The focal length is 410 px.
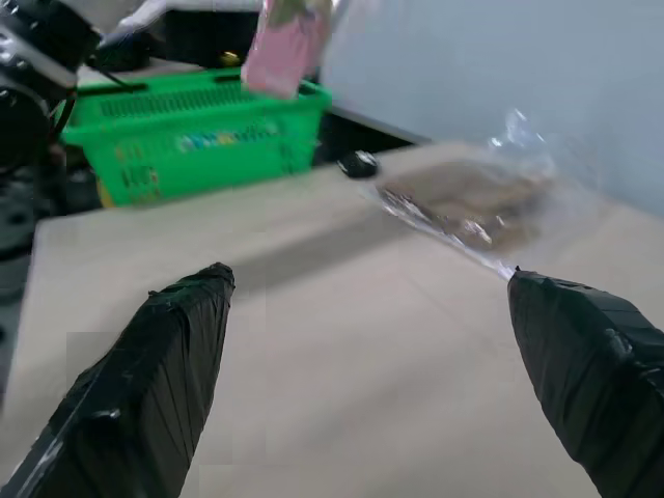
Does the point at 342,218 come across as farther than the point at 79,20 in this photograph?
Yes

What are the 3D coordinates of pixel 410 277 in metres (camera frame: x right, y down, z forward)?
(0.088, 0.030, 0.443)

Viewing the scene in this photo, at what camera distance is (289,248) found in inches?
19.75

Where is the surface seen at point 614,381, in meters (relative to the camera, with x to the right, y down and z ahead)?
(0.044, 0.020, 0.062)

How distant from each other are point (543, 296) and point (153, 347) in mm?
75

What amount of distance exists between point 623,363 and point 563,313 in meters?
0.02

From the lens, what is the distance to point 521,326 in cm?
9.4

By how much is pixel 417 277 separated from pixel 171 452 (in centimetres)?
39.6

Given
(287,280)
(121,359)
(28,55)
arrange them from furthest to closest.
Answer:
(287,280), (28,55), (121,359)

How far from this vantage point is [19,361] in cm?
36.6

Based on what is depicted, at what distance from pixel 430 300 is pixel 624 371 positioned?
35.4 cm

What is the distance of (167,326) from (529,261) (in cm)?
44.3

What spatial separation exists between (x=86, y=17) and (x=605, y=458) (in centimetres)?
38.5

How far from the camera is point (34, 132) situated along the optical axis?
29.9 centimetres

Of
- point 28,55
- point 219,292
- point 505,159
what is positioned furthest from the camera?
point 505,159

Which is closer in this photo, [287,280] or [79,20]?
[79,20]

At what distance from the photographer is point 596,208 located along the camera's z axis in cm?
50.7

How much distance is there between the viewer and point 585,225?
1.601 feet

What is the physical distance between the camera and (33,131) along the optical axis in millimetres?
298

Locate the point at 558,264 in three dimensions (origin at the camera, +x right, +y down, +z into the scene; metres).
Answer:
(0.247, 0.015, 0.439)

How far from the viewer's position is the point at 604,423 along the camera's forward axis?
6.5 cm

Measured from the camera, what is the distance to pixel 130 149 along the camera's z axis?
1.903 ft
